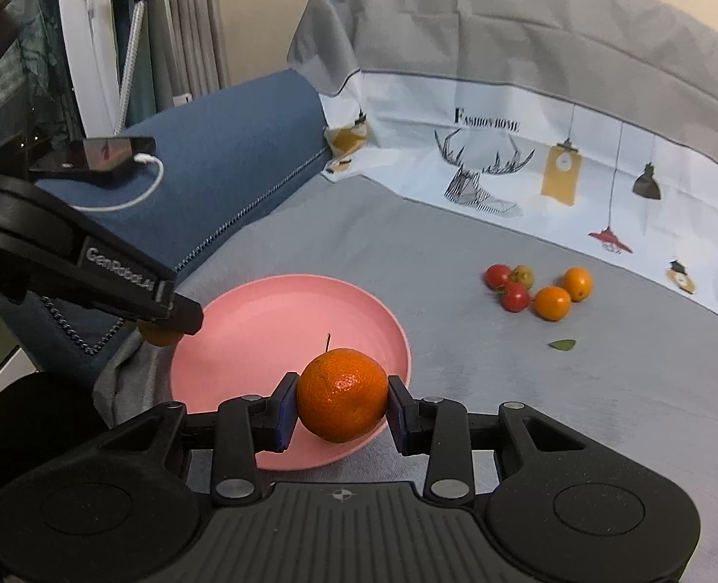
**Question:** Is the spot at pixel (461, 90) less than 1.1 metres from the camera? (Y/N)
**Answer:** Y

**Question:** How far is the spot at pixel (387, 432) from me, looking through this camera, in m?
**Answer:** 0.27 metres

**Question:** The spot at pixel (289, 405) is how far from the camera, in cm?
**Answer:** 11 centimetres

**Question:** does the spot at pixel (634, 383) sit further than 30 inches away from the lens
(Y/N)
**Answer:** N

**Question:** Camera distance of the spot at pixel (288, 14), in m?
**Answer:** 0.73 metres

